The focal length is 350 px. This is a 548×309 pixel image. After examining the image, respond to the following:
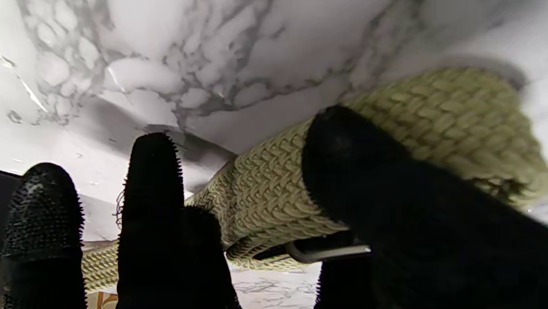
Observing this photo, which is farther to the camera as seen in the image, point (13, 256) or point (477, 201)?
point (13, 256)

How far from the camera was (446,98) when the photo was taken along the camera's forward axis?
0.09 m

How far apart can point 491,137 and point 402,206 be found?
3.5 centimetres

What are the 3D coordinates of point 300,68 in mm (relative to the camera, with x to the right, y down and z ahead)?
(7, -23, 98)

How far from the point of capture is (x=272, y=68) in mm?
98

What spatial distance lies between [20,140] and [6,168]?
0.03m

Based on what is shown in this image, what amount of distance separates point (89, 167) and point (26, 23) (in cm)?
7.9

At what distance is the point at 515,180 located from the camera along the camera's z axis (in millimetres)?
94

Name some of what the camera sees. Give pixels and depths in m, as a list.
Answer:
- small roll (273, 185): 0.112 m

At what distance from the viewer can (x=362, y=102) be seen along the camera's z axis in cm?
10.4

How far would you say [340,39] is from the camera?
0.09 meters

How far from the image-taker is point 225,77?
3.97 inches

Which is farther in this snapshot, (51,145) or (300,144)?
(51,145)

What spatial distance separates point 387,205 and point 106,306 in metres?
0.73

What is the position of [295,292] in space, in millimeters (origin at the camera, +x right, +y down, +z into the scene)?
(24, 162, 406)

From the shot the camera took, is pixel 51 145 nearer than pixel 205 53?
No

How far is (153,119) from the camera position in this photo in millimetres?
117

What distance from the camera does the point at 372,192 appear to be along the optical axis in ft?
0.25
